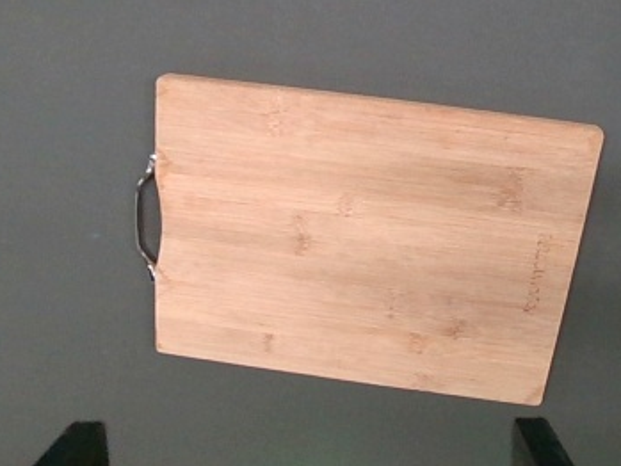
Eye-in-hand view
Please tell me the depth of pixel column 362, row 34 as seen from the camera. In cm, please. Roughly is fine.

49 centimeters from the camera.

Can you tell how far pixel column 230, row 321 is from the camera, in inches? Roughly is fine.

Estimated at 23 inches.

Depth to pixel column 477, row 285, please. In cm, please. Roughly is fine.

54 centimeters from the camera.

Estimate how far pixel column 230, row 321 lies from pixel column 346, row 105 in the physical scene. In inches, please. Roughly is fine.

I get 8 inches.

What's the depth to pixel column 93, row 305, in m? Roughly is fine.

Roughly 0.61 meters.

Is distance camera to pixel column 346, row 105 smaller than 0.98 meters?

yes

